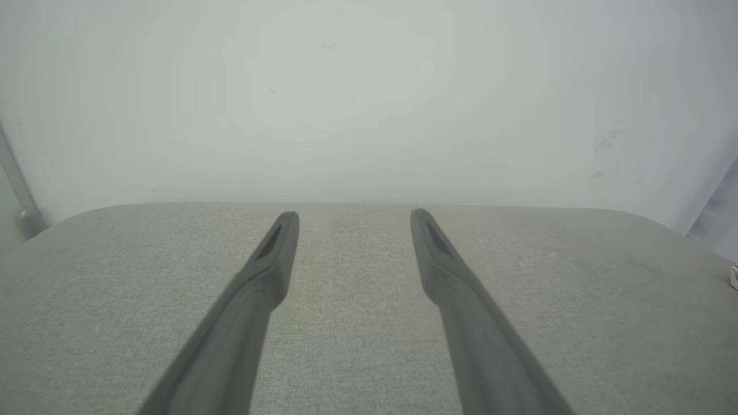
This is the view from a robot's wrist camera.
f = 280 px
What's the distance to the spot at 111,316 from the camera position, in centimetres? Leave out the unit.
23.8
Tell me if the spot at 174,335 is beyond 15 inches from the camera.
No.
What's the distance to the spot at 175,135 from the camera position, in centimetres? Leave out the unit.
59.3
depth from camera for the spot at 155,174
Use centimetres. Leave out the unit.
62.2
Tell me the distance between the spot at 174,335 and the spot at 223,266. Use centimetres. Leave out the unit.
9.0
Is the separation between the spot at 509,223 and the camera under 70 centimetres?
Yes.
